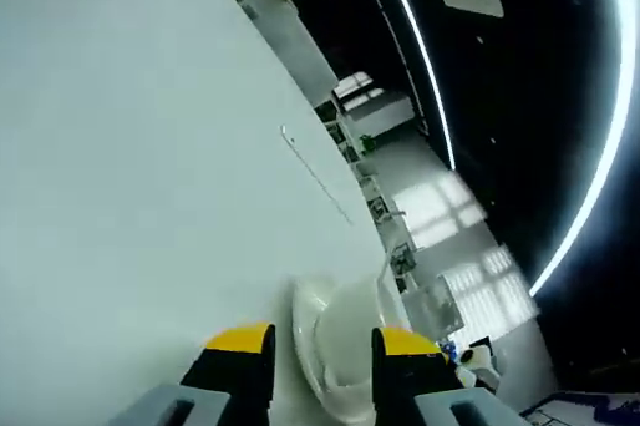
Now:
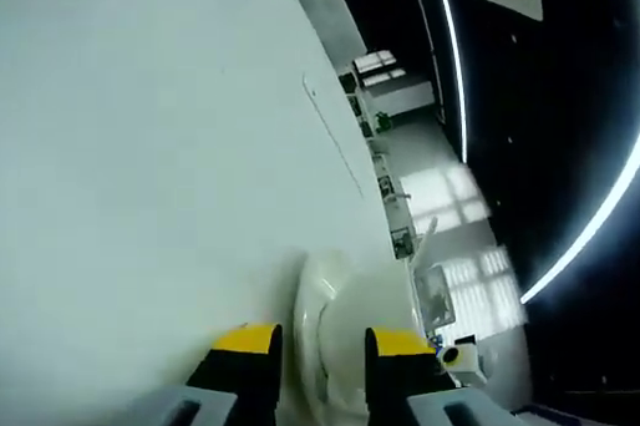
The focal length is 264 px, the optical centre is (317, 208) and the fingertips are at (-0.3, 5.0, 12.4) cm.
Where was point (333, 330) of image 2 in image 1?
[326, 337]
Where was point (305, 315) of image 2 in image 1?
[300, 328]
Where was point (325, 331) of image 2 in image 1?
[320, 339]
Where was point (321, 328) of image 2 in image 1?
[316, 336]
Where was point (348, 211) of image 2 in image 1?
[337, 240]
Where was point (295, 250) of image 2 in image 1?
[287, 275]
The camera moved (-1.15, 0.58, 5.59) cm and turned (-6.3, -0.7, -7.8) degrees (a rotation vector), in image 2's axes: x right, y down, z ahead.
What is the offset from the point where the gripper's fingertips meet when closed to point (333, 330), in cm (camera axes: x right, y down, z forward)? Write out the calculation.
Match in image 1: (326, 337)
Lens distortion: too large to triangulate
Depth ≈ 13.3 cm
Right of the camera ≈ 0.9 cm
Down from the camera ≈ 6.6 cm
Offset = (right, down, depth) − fingertips = (0.9, 6.6, 13.3) − (-0.3, 5.0, 12.4) = (1.2, 1.6, 0.9) cm
Is that point where the fingertips would close? maybe
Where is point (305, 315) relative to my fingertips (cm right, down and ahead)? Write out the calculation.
Match in image 1: (300, 328)
Lens distortion: too large to triangulate
Depth ≈ 13.6 cm
Right of the camera ≈ -0.6 cm
Down from the camera ≈ 5.8 cm
Offset = (right, down, depth) − fingertips = (-0.6, 5.8, 13.6) − (-0.3, 5.0, 12.4) = (-0.3, 0.8, 1.2) cm
Is that point where the fingertips would close? maybe
